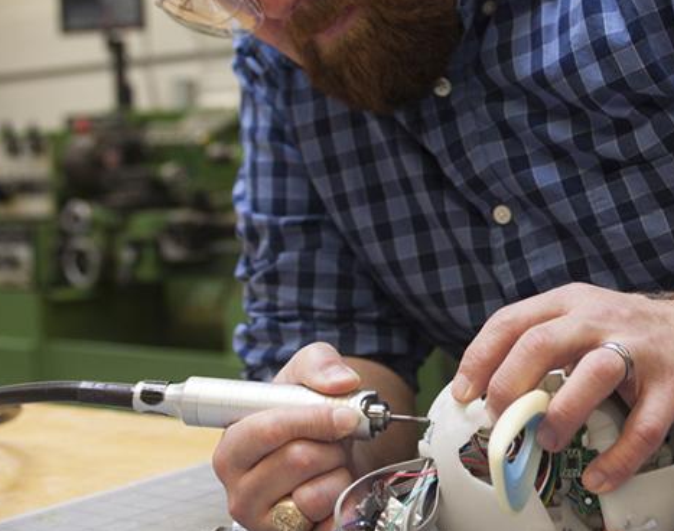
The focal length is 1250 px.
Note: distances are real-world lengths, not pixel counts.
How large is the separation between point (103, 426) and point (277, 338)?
293mm

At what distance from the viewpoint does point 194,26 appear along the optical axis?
1.25 m

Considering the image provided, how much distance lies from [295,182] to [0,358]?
1714mm

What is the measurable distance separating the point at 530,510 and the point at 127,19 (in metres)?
2.70

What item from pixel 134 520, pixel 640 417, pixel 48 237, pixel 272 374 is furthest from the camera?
pixel 48 237

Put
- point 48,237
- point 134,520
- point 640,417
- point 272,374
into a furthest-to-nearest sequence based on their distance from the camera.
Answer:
1. point 48,237
2. point 272,374
3. point 134,520
4. point 640,417

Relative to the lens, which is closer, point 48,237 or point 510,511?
point 510,511

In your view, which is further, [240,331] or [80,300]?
[80,300]

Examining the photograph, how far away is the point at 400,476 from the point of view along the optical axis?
926 mm

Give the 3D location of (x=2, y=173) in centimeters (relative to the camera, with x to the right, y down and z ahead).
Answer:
(-80, -22, 306)

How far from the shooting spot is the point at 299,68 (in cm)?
134

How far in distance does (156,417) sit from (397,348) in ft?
1.25

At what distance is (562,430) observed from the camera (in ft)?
2.48

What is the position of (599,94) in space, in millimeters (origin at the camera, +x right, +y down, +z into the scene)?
(240, -156, 1118)

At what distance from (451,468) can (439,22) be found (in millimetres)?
512

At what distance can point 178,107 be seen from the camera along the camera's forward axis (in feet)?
10.4

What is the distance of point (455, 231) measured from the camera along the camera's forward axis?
1273mm

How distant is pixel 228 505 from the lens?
104 centimetres

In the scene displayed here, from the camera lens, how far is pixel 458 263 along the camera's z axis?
1.29m

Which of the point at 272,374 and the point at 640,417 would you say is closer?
the point at 640,417

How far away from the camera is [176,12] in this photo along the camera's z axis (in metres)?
1.19

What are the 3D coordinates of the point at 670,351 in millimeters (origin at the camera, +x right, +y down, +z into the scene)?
(215, 56, 798)

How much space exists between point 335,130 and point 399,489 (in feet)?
1.71
